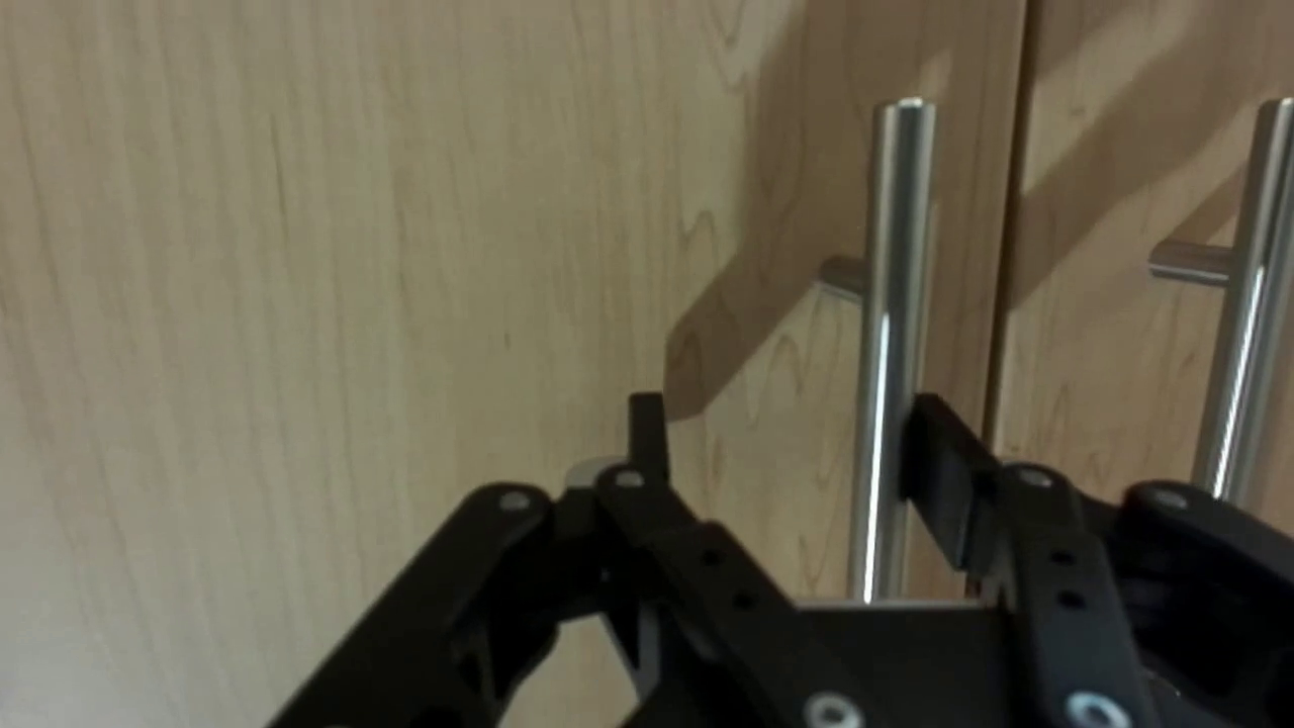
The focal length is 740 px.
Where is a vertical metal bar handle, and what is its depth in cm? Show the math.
Pixel: (896, 256)
Endpoints: (862, 348), (920, 352)
Span in pixels = √((920 − 862)² + (352 − 348)²) = 58 px
Actual span ≈ 1.2 cm
Depth = focal length × actual span / span in pixels = 740 × 1.2 / 58 = 15.3 cm
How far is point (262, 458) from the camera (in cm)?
16.9
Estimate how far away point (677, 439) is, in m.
0.19
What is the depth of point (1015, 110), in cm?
18.1
